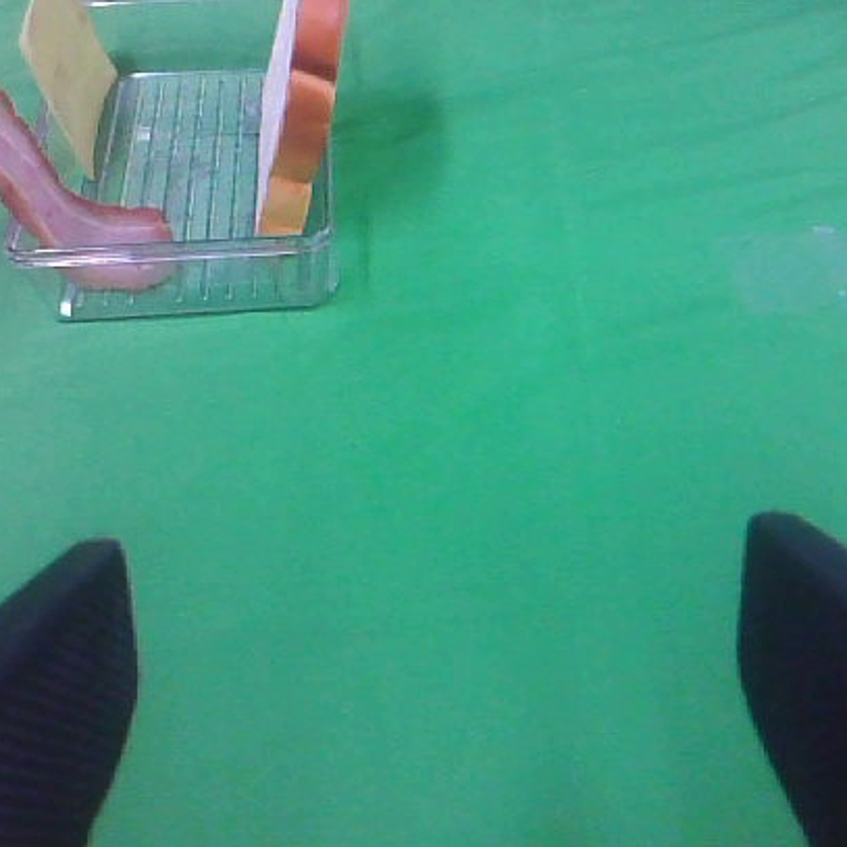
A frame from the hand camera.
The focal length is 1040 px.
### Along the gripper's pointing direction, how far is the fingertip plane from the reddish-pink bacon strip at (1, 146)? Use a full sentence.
Moving straight along its axis, the tool tip reaches the level of the reddish-pink bacon strip at (1, 146) after 32.3 cm.

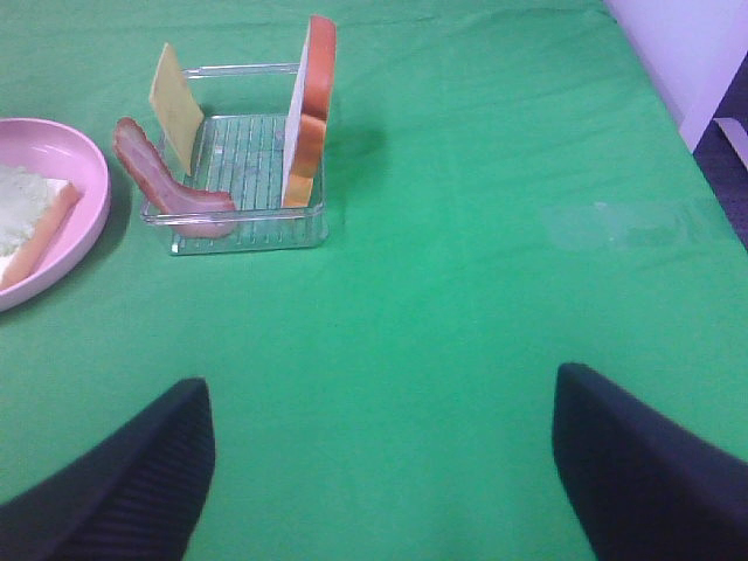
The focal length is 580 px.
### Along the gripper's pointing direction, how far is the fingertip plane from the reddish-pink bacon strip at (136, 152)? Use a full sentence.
Moving straight along its axis, the tool tip reaches the level of the reddish-pink bacon strip at (136, 152) after 32.3 cm.

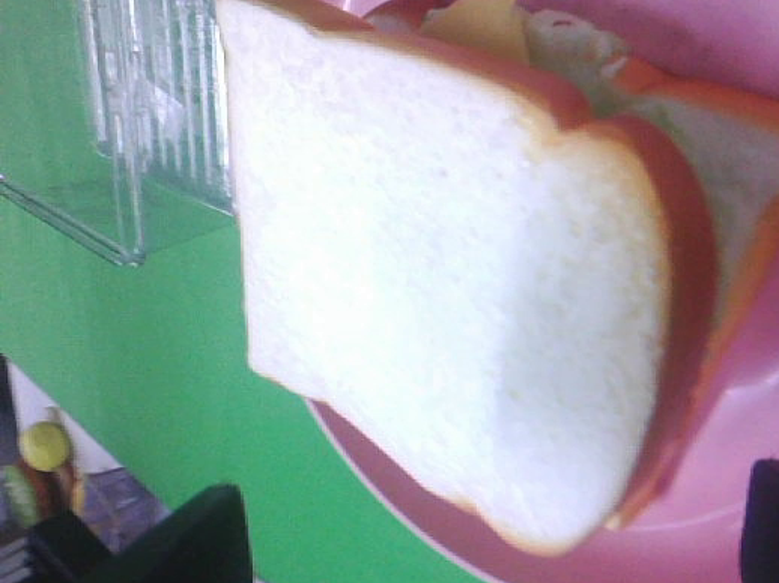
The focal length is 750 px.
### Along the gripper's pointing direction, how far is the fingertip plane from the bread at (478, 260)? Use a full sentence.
Moving straight along its axis, the tool tip reaches the level of the bread at (478, 260) after 4.5 cm.

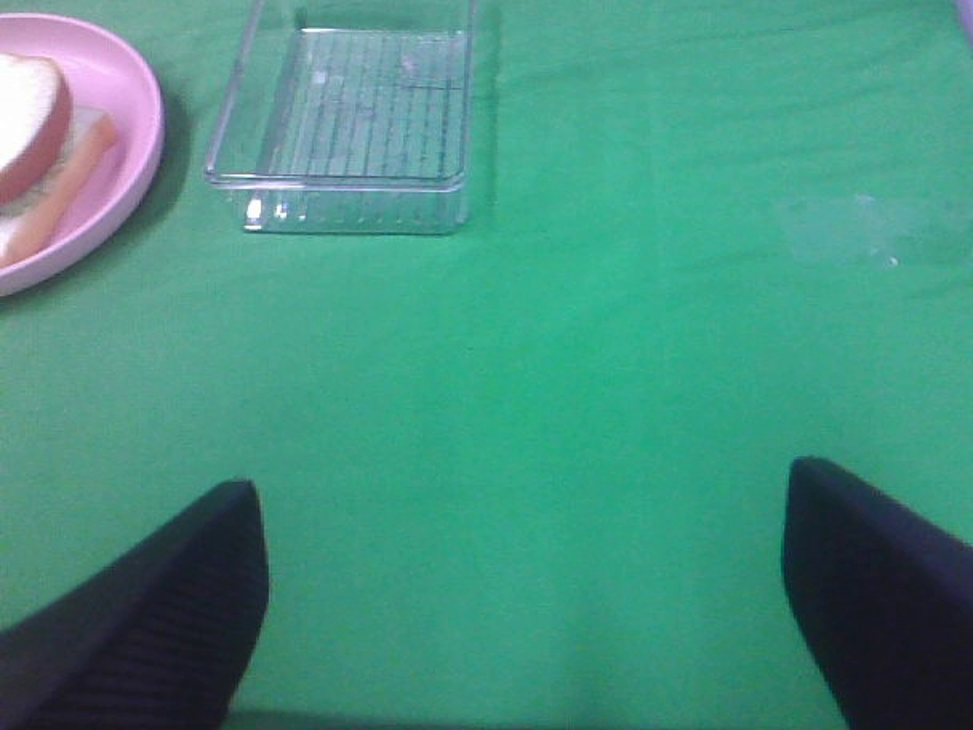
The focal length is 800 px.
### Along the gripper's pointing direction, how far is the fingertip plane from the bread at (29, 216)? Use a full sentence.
Moving straight along its axis, the tool tip reaches the level of the bread at (29, 216) after 31.1 cm.

